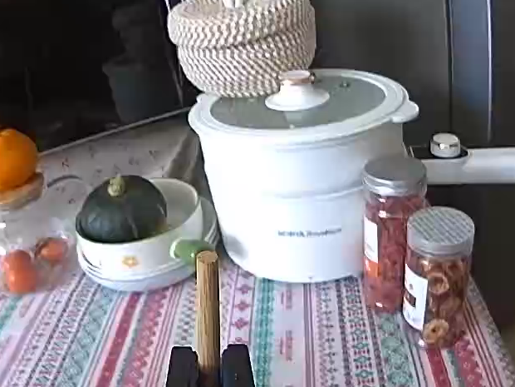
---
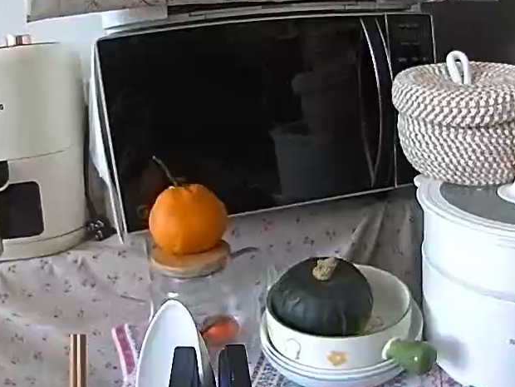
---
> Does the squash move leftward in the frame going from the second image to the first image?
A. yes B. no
A.
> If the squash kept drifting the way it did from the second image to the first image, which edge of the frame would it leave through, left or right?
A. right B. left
B.
